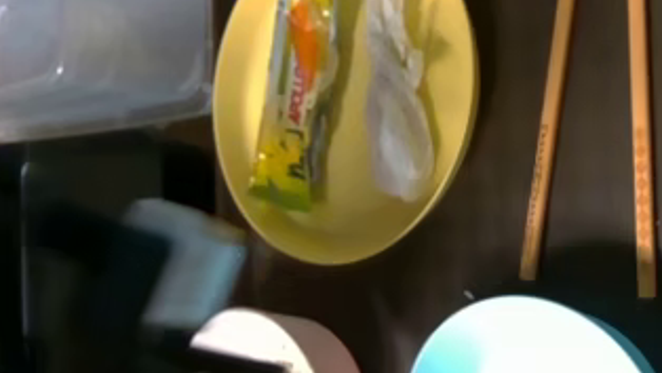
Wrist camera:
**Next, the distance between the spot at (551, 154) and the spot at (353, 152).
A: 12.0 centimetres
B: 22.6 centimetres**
A

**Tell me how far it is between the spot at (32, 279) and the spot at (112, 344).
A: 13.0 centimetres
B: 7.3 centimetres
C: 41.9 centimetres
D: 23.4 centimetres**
C

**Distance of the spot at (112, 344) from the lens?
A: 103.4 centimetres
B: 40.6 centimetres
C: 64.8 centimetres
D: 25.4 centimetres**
D

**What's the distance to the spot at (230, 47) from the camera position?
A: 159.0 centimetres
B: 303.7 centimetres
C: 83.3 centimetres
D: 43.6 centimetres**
D

